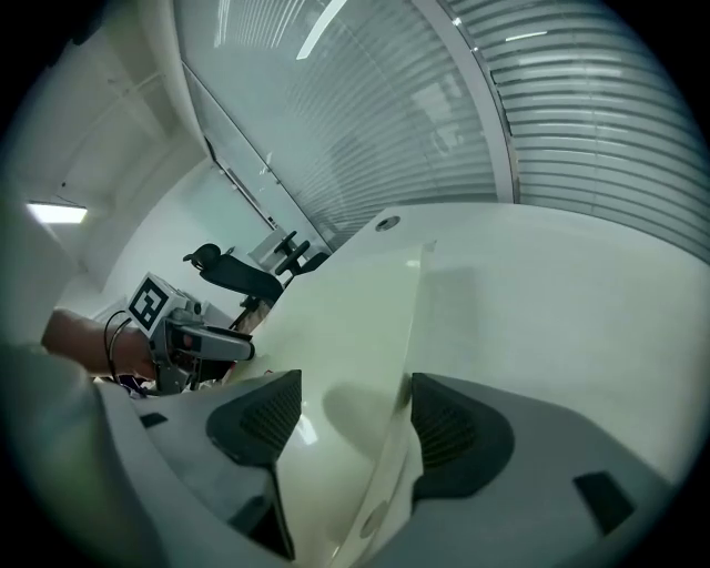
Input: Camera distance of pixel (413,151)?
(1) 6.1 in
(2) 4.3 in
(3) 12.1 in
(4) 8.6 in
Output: (3)
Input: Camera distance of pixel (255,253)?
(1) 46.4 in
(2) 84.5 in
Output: (1)
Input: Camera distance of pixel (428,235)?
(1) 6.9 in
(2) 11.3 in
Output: (2)
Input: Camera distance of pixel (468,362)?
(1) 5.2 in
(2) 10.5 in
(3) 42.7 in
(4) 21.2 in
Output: (1)
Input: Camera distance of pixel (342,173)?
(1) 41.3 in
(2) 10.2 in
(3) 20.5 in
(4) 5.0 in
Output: (3)
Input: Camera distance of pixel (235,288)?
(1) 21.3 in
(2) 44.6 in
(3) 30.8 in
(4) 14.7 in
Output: (3)
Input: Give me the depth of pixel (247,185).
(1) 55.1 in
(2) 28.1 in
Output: (1)
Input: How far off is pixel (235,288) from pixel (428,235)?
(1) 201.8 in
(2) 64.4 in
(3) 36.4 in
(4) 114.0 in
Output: (3)
